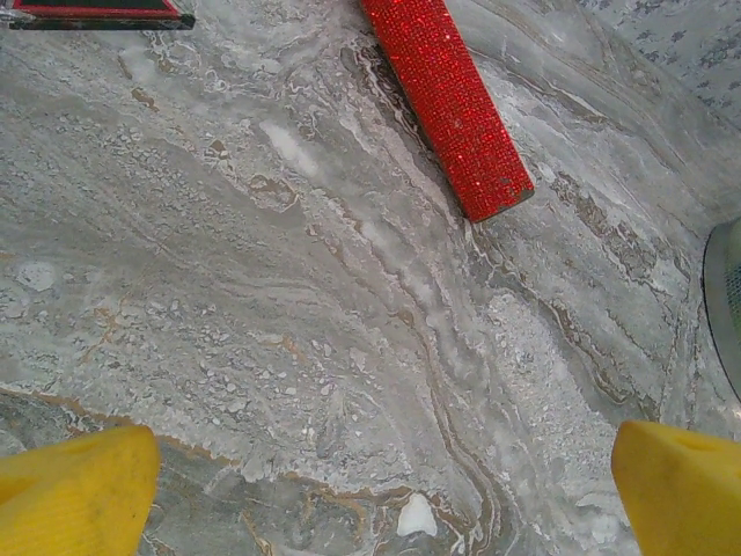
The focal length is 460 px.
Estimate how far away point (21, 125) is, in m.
0.16
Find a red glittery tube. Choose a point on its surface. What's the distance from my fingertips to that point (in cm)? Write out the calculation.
Where the fingertips would meet: at (382, 449), depth ~ 9.3 cm
Red glittery tube: at (423, 45), depth ~ 23.2 cm
Ahead = object depth - fingertip depth = 23.2 - 9.3 = 13.9 cm
Right of the fingertips ~ 2.3 cm
Down from the fingertips ~ -15.5 cm
Total distance = sqrt(ahead**2 + right**2 + down**2) = sqrt(13.9**2 + 2.3**2 + (-15.5)**2) = 20.9 cm
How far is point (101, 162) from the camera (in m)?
0.17
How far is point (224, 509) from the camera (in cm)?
16.5
